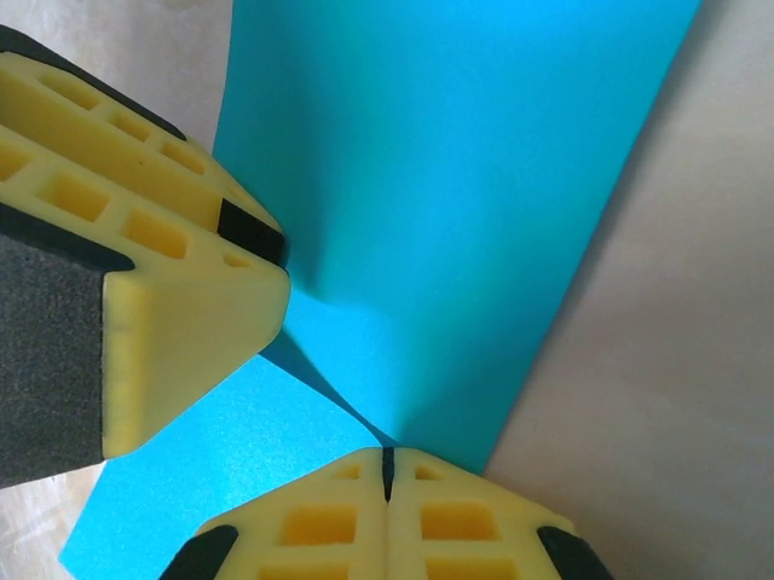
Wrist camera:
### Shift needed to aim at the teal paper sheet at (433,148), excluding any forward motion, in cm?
0.8cm right, 5.9cm up

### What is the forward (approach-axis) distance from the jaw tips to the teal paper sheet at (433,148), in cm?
1.9cm

